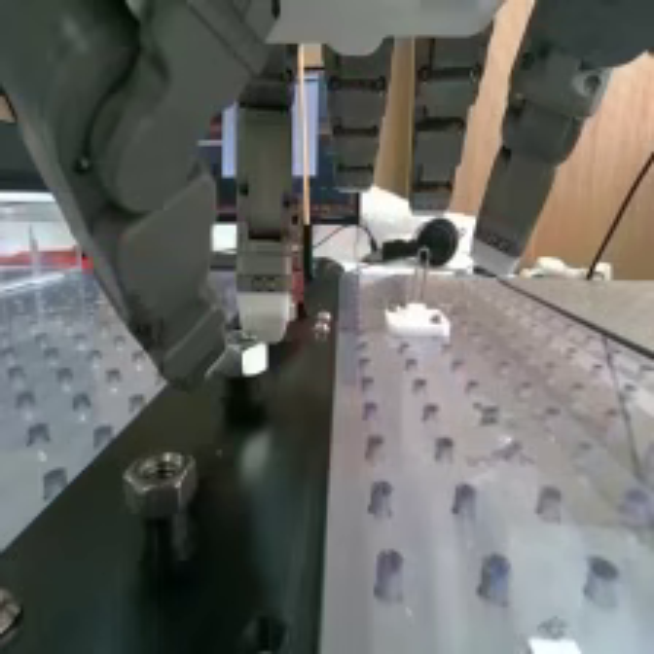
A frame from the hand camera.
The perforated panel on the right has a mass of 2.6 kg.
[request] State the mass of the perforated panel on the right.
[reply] The perforated panel on the right has a mass of 2.6 kg.
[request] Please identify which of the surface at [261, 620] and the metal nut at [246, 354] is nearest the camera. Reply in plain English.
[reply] Closer: the surface at [261, 620]
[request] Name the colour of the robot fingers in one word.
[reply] Grey
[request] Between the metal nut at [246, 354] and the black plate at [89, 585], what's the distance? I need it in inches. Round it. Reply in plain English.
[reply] Roughly 3 in in a straight line.
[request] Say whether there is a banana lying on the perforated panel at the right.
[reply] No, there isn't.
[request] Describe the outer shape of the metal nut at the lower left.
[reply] The nut has a hexagonal outer shape.
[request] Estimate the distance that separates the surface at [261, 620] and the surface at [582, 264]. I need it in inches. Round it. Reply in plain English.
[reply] Looks like 124 in.
